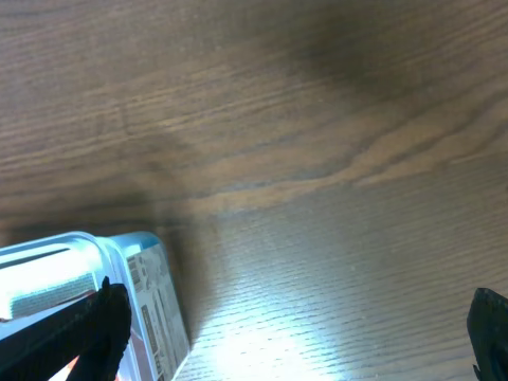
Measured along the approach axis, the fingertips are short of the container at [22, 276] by 10.2 cm.
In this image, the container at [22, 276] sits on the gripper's left.
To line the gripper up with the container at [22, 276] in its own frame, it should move 17.8 cm left and 7.1 cm down.
